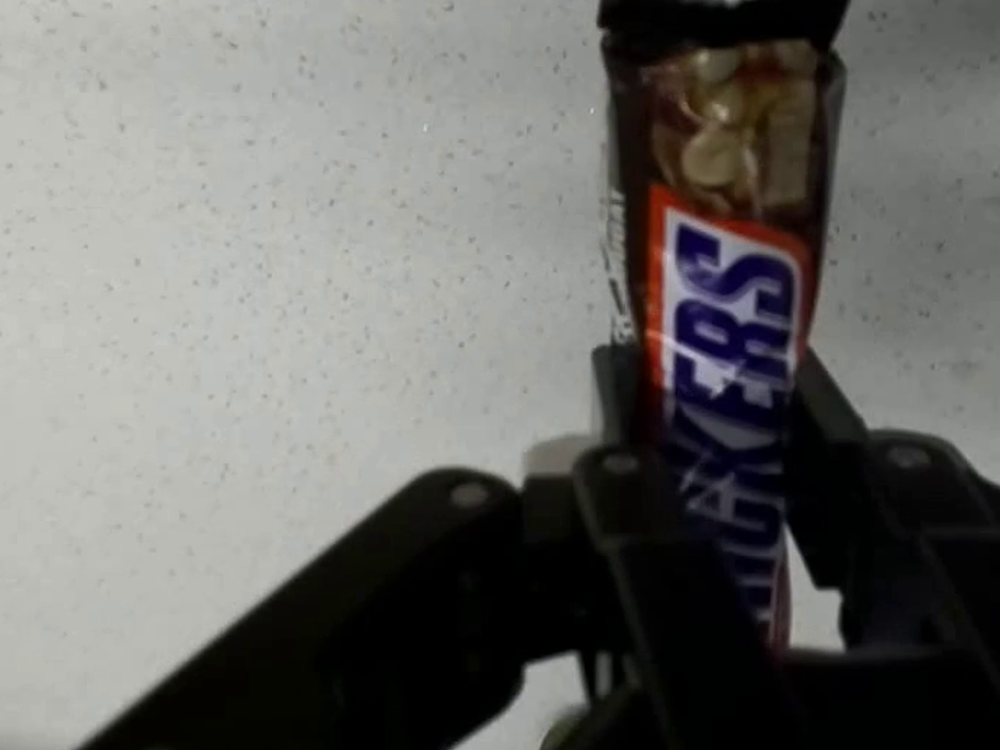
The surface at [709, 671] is twelve inches above the countertop.
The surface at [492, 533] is eleven inches above the countertop.
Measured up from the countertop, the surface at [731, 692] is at twelve inches.
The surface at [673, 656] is twelve inches above the countertop.
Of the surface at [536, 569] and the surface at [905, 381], the surface at [536, 569] is higher.
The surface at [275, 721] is twelve inches above the countertop.
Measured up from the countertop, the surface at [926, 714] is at eleven inches.
